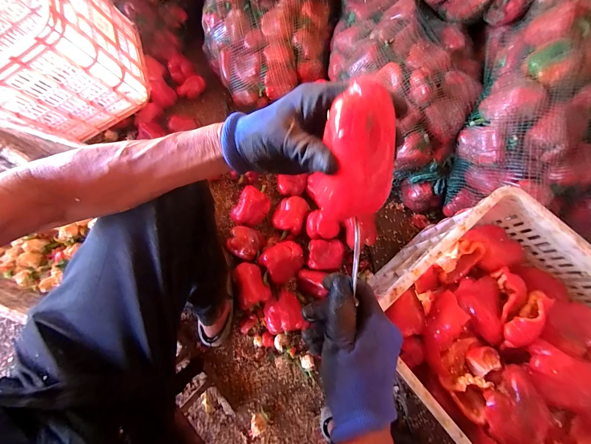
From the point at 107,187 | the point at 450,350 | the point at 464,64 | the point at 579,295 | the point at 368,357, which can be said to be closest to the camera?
the point at 368,357

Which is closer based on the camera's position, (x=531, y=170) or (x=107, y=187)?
(x=107, y=187)

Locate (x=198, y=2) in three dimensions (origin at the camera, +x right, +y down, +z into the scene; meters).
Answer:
(-0.367, -0.833, 1.008)

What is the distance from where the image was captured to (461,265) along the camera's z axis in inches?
20.23

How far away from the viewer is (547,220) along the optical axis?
1.497 feet

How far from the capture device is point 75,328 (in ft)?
1.183

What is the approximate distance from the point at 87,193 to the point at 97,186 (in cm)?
1.4

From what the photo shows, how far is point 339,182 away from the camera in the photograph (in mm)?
242

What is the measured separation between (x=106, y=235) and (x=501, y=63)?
3.039ft

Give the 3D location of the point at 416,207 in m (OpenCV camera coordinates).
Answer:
(0.341, -0.042, 0.782)

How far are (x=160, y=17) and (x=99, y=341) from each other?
1179 mm

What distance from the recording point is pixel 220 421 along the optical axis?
2.281ft

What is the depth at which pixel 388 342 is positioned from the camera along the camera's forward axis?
0.876 feet

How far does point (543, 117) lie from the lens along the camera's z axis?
0.582 meters

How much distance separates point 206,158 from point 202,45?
0.938m

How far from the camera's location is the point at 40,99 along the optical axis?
70.7 cm

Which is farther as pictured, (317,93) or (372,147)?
(317,93)

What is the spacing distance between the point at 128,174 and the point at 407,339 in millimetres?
501

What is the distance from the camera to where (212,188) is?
89.9cm

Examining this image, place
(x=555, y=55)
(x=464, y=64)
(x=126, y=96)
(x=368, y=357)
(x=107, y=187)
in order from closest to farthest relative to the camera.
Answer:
(x=368, y=357), (x=107, y=187), (x=555, y=55), (x=464, y=64), (x=126, y=96)

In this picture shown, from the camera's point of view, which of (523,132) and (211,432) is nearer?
(523,132)

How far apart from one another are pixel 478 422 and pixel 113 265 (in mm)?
564

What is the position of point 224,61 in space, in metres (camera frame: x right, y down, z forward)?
(-0.239, -0.540, 0.904)
